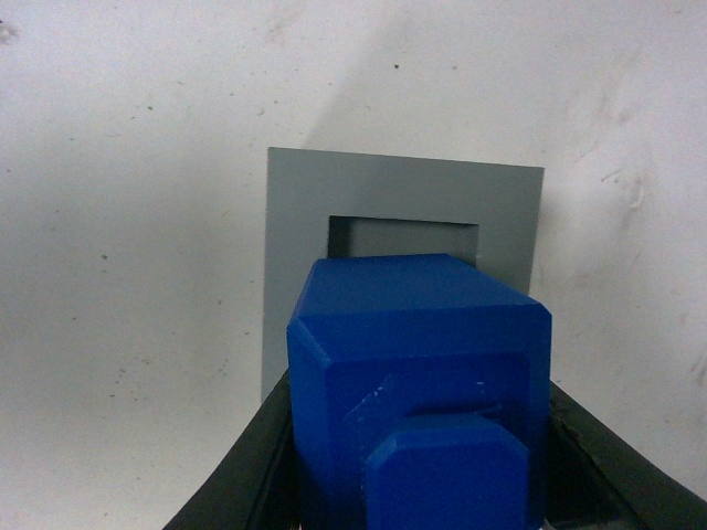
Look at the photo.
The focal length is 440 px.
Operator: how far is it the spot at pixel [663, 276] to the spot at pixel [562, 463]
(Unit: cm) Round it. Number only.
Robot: 22
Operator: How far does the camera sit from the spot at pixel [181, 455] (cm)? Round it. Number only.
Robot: 23
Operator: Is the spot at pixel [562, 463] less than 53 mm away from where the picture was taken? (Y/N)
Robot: N
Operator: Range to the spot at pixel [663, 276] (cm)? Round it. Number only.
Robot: 24
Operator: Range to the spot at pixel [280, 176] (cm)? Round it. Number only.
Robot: 14
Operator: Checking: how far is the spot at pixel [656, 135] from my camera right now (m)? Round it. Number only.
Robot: 0.23
